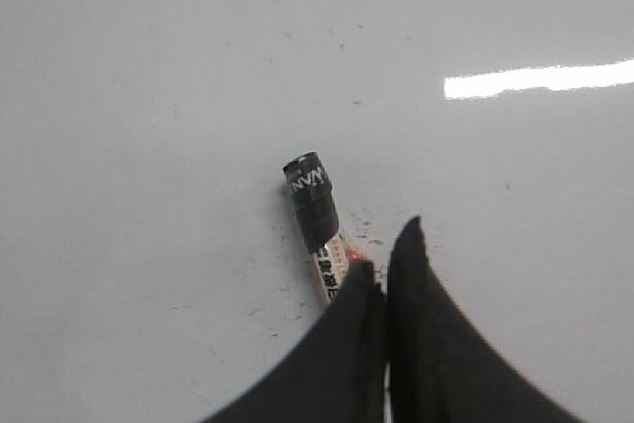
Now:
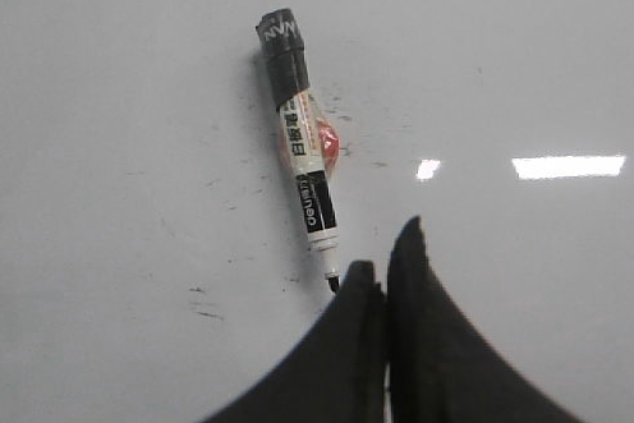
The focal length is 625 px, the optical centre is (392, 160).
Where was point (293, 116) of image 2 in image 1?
[326, 262]
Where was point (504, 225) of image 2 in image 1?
[538, 339]
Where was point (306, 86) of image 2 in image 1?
[336, 230]
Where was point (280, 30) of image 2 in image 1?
[307, 180]
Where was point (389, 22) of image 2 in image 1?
[414, 144]
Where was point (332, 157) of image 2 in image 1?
hidden
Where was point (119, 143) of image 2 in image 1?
[162, 280]
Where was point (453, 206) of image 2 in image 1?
[487, 322]
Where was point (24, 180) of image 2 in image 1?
[79, 320]
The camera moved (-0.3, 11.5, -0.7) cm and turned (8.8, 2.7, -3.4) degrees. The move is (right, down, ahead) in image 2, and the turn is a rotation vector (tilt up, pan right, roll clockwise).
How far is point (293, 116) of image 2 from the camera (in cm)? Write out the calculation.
In image 1: (326, 262)
Lens distortion: small
Corrected for the turn = (326, 262) rotated by (-8.8, -2.7, 3.4) degrees = (284, 360)
Parallax in y = 360 - 116 = 244 px
Pixels from centre = 360 - 160 = 200 px
Depth = (focal length * move down - pixels from centre * move ahead) / parallax = (625 * 11.5 - 200 * (-0.7)) / 244 = (7187.5 - (-140)) / 244 = 7327.5 / 244 = 30.0 cm
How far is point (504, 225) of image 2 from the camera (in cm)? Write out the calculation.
In image 1: (538, 339)
Lens distortion: small
Corrected for the turn = (538, 339) rotated by (-8.8, -2.7, 3.4) degrees = (501, 454)
Parallax in y = 454 - 225 = 229 px
Pixels from centre = 454 - 160 = 294 px
Depth = (focal length * move down - pixels from centre * move ahead) / parallax = (625 * 11.5 - 294 * (-0.7)) / 229 = (7187.5 - (-205.8)) / 229 = 7393.3 / 229 = 32.3 cm
